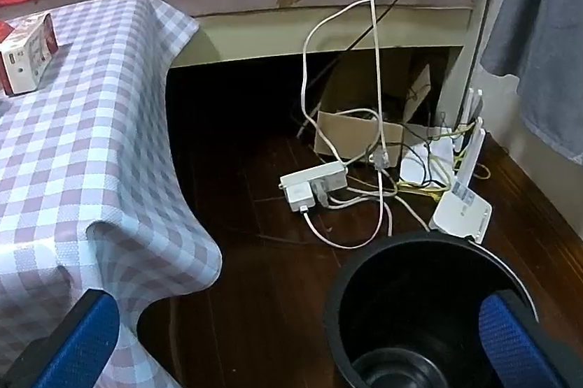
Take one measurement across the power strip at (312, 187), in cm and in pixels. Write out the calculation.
Actual size: about 13.1 cm
Opposite edges: (285, 195), (346, 178)
Size in the image = sqrt((346 - 285)^2 + (195 - 178)^2) = 63 px
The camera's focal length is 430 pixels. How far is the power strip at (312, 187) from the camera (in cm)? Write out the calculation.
Distance = focal length * actual size / size in the image = 430 * 13.1 / 63 = 89.4 cm
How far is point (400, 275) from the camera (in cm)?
52.9
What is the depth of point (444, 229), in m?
0.777
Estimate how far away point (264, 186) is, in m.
0.909
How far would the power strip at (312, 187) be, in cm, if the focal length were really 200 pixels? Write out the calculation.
Distance = focal length * actual size / size in the image = 200 * 13.1 / 63 = 41.6 cm
